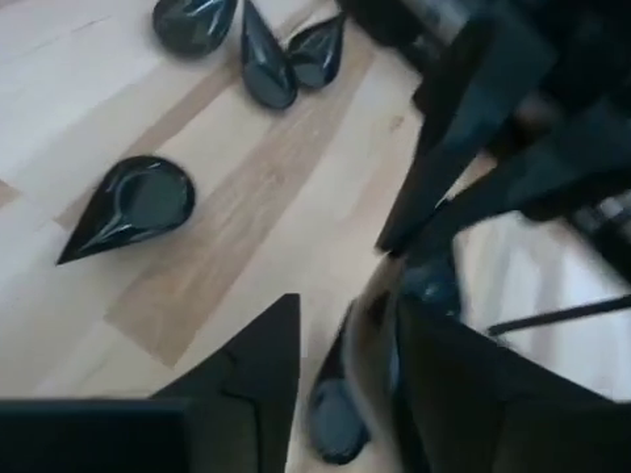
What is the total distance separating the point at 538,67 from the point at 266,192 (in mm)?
206

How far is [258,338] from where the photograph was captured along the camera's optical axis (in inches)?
3.09

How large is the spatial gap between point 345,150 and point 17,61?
9.40 inches

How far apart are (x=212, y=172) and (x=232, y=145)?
31 millimetres

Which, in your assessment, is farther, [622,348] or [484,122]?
[622,348]

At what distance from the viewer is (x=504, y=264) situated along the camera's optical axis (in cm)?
42.5

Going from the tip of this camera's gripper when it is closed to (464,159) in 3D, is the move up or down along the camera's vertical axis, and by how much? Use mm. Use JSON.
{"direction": "up", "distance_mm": 43}

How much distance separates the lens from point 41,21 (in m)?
0.268

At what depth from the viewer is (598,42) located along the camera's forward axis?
13.6cm

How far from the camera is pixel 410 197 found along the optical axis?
134mm

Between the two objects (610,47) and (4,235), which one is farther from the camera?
(4,235)

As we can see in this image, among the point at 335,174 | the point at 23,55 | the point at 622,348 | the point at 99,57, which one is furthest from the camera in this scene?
the point at 622,348

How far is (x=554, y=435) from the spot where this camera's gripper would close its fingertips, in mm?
64

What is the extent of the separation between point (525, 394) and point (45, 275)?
226 millimetres

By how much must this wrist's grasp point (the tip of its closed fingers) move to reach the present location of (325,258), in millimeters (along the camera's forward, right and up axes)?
(202, -2, 4)

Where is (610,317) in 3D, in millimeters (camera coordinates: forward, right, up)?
(493, 341, -93)

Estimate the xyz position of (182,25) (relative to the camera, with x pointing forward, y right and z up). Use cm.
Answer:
(31.3, -9.9, 15.6)

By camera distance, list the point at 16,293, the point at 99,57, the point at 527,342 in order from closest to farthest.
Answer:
the point at 16,293 → the point at 99,57 → the point at 527,342

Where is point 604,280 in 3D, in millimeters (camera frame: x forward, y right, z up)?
(522, 353, -54)

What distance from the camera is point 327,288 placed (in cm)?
30.2

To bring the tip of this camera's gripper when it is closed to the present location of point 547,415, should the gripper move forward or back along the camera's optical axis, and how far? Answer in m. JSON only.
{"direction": "back", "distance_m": 0.059}

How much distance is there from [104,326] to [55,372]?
3.0 cm

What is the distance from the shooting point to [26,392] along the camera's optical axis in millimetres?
189

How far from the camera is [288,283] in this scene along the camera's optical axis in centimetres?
28.6

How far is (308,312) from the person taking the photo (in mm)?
285

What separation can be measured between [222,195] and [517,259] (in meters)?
0.315

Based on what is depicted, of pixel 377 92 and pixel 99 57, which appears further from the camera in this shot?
pixel 377 92
